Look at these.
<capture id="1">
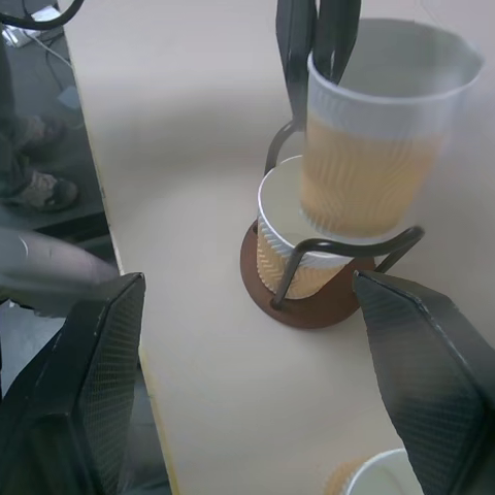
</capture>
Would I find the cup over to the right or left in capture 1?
right
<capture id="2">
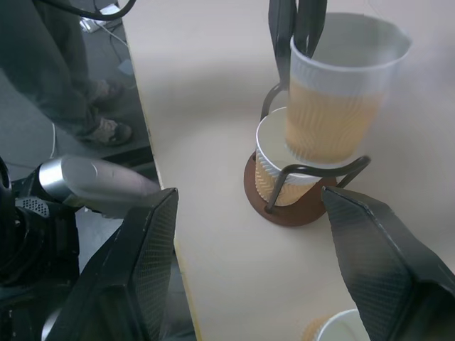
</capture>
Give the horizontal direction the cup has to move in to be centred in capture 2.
left
